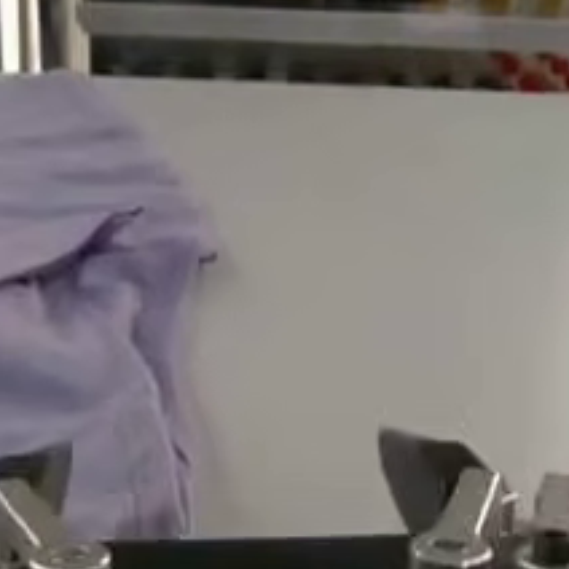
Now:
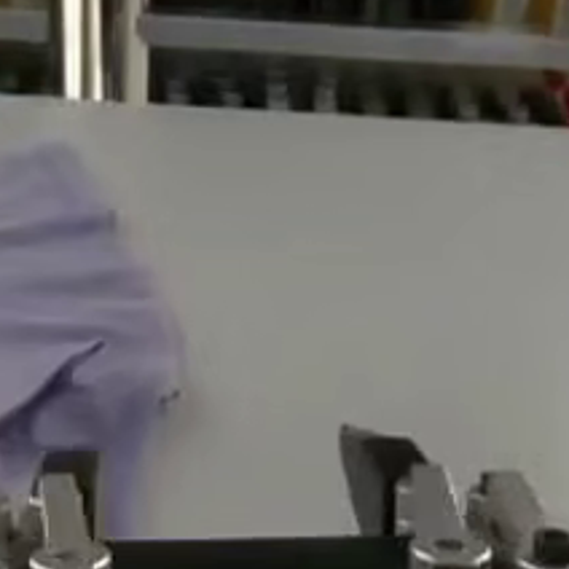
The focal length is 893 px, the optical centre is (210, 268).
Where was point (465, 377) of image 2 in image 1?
[476, 349]
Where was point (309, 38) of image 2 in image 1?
[260, 23]
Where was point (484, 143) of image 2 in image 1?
[461, 108]
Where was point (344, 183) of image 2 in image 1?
[316, 150]
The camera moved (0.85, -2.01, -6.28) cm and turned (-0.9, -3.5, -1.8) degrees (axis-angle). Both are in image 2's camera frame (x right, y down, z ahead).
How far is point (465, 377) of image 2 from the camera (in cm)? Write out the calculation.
Same point in image 1: (476, 349)
Lens distortion: small
With the camera's turn undone = (476, 349) rotated by (0.9, 3.5, 1.8) degrees = (534, 346)
Parallax in x = 534 - 465 = 69 px
Pixels from centre = 534 - 210 = 324 px
Depth = (focal length * move right - pixels from centre * move ahead) / parallax = (893 * 0.85 - 324 * (-6.28)) / 69 = (759.05 - (-2034.72)) / 69 = 2793.77 / 69 = 40.5 cm
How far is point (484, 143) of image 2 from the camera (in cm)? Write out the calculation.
Same point in image 1: (461, 108)
Lens distortion: small
With the camera's turn undone = (461, 108) rotated by (0.9, 3.5, 1.8) degrees = (527, 99)
Parallax in y = 99 - 143 = -44 px
Pixels from centre = 99 - 268 = -169 px
Depth = (focal length * move down - pixels from centre * move ahead) / parallax = (893 * (-2.01) - (-169) * (-6.28)) / (-44) = (-1794.93 - 1061.32) / (-44) = -2856.25 / (-44) = 64.9 cm
